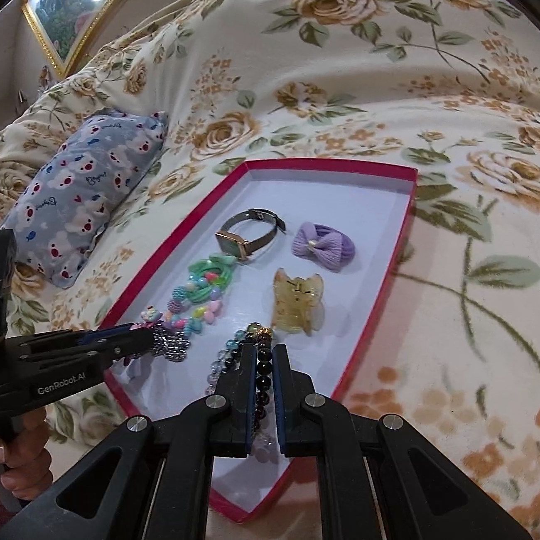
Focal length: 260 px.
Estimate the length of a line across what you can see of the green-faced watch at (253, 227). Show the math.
Real size: about 6.3 cm
Opposite edges: (221, 250), (274, 213)
Size in the image = sqrt((274 - 221)^2 + (250 - 213)^2) = 65 px
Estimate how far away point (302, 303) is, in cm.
15.7
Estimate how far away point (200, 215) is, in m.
0.281
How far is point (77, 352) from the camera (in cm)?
12.6
